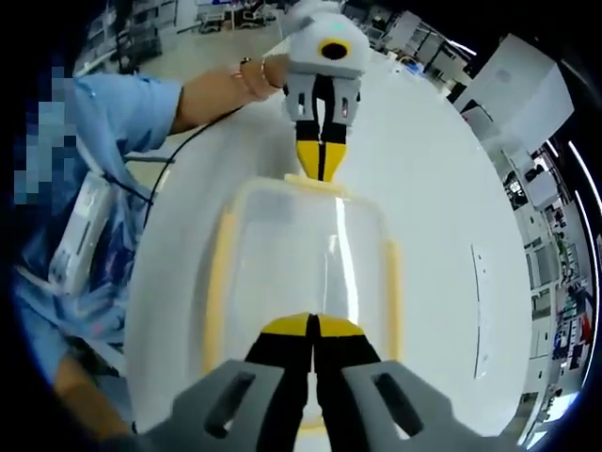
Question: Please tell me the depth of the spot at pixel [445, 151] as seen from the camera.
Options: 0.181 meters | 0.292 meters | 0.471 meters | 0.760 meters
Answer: 0.471 meters

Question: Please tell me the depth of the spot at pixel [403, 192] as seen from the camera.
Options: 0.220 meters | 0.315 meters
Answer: 0.315 meters

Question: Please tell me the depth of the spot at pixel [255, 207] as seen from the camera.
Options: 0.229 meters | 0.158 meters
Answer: 0.229 meters

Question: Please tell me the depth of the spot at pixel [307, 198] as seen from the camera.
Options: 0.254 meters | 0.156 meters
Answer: 0.254 meters

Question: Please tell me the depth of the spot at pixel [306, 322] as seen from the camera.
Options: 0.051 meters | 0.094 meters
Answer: 0.094 meters

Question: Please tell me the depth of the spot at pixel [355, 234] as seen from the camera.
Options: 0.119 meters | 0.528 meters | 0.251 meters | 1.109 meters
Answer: 0.251 meters

